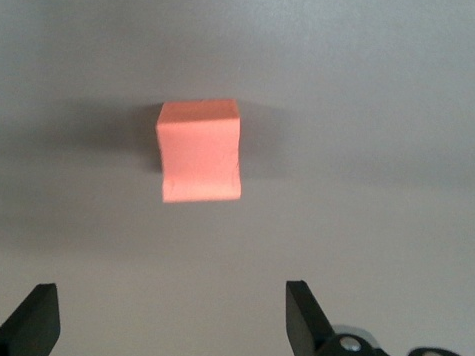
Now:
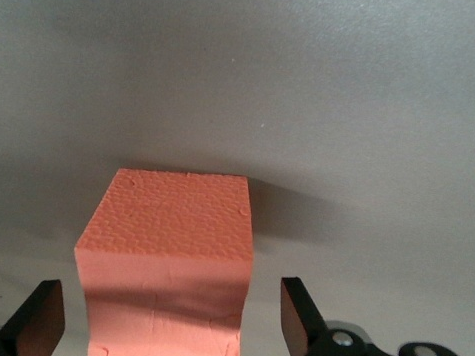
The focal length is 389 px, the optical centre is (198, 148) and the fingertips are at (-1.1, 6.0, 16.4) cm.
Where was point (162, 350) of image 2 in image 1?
[199, 180]
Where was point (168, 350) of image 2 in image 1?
[202, 179]
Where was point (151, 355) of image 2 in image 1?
[194, 184]
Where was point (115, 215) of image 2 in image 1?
[170, 116]
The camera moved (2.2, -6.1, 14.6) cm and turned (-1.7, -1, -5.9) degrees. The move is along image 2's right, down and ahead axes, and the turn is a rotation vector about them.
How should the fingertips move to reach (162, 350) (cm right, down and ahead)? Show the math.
Same point in image 1: (199, 180)
Lens distortion: small
Without the rotation = (199, 180) rotated by (1.7, 1, 5.9) degrees = (203, 169)
Shift in y = 169 - 350 = -181 px
Pixels from centre = 169 - 148 = 21 px
Depth = (focal length × move down - pixels from centre × move ahead) / shift = (389 × (-6.1) - 21 × 14.6) / (-181) = (-2372.9 - 306.6) / (-181) = -2679.5 / (-181) = 14.8 cm
Right of the camera = (x - centre x) × depth / focal length = (162 - 198) × 14.8 / 389 = -1.4 cm
Down from the camera = (y - centre y) × depth / focal length = (350 - 148) × 14.8 / 389 = 7.7 cm
Offset = (right, down, depth) - fingertips = (-1.4, 7.7, 14.8) - (-1.1, 6.0, 16.4) = (-0.3, 1.7, -1.6) cm
Between the fingers? maybe
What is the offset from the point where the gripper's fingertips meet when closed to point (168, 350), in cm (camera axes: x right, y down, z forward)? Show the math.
Same point in image 1: (202, 179)
Lens distortion: small
Without the rotation = (202, 179) rotated by (1.7, 1, 5.9) degrees = (206, 168)
Shift in y = 168 - 350 = -182 px
Pixels from centre = 168 - 148 = 20 px
Depth = (focal length × move down - pixels from centre × move ahead) / shift = (389 × (-6.1) - 20 × 14.6) / (-182) = (-2372.9 - 292) / (-182) = -2664.9 / (-182) = 14.6 cm
Right of the camera = (x - centre x) × depth / focal length = (168 - 198) × 14.6 / 389 = -1.1 cm
Down from the camera = (y - centre y) × depth / focal length = (350 - 148) × 14.6 / 389 = 7.6 cm
Offset = (right, down, depth) - fingertips = (-1.1, 7.6, 14.6) - (-1.1, 6.0, 16.4) = (0.0, 1.6, -1.8) cm
Between the fingers? maybe
